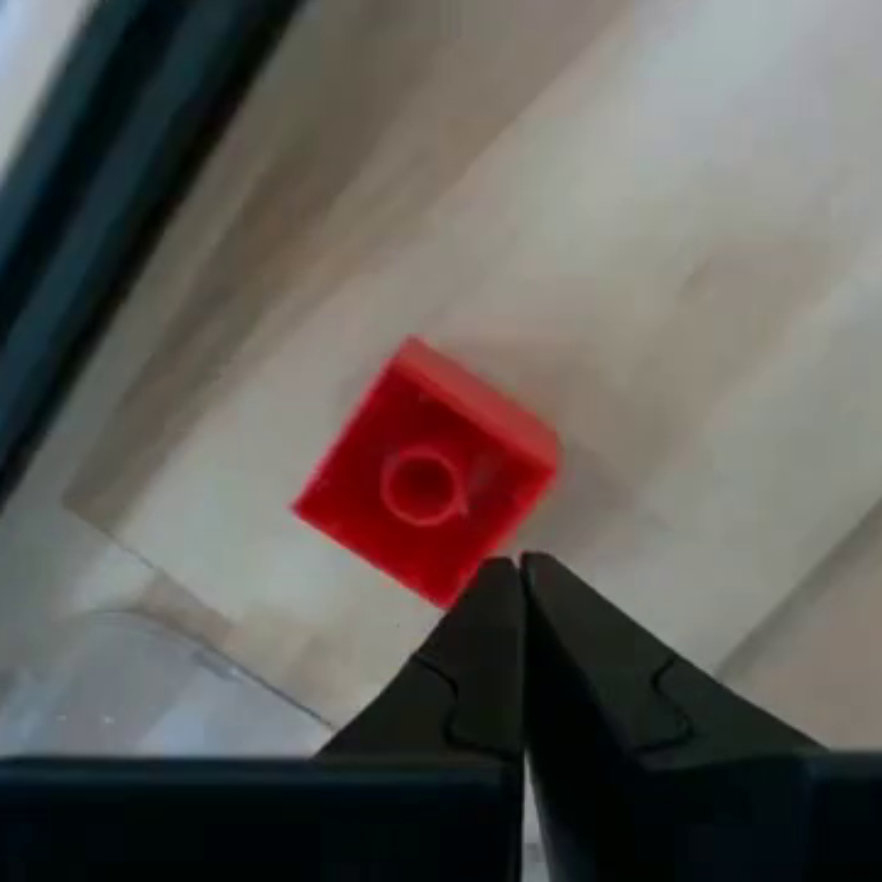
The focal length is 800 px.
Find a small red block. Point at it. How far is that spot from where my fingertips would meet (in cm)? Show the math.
Where the fingertips would meet: at (518, 587), depth: about 11.0 cm
Small red block: at (429, 481), depth: about 12.8 cm
Forward = object depth - fingertip depth = 12.8 - 11.0 = 1.8 cm
Right of the fingertips: about -1.3 cm
Down from the fingertips: about -1.4 cm
Total distance = sqrt(forward^2 + right^2 + down^2) = sqrt(1.8^2 + (-1.3)^2 + (-1.4)^2) = 2.6 cm
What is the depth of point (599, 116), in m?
0.13
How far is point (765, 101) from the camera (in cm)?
12.4
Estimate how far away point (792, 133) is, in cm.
12.5
